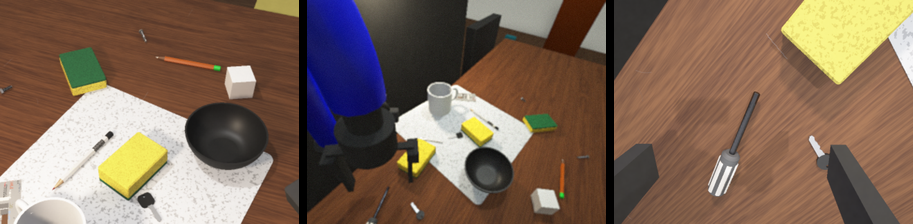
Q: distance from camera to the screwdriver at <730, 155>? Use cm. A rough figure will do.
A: about 21 cm
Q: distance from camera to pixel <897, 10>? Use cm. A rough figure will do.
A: about 13 cm
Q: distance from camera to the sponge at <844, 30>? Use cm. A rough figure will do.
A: about 14 cm
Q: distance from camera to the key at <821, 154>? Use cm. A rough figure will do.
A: about 21 cm
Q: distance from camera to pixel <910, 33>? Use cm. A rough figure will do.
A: about 16 cm
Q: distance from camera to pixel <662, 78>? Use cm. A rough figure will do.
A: about 21 cm
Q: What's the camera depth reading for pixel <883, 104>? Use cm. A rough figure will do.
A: about 19 cm
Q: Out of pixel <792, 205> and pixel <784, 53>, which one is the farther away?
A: pixel <792, 205>
